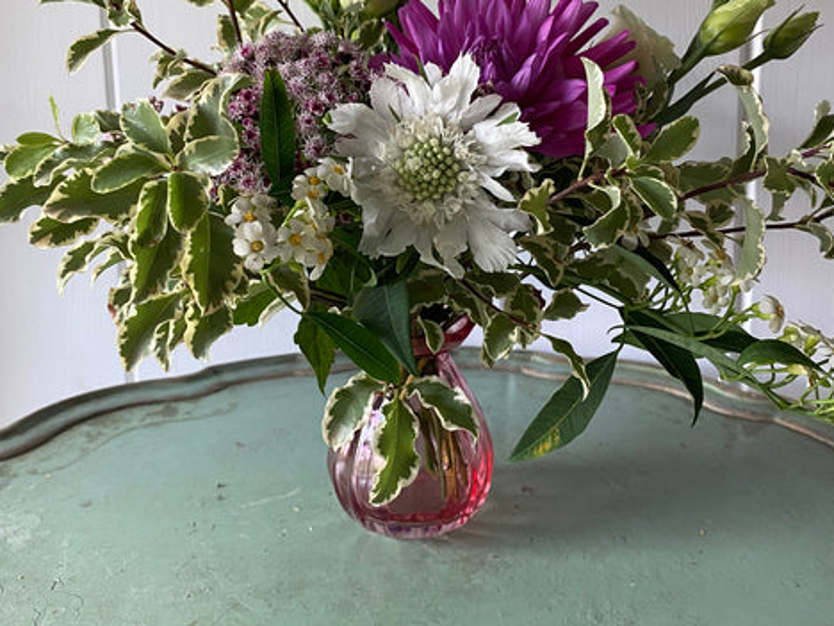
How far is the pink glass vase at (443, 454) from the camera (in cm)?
69.4
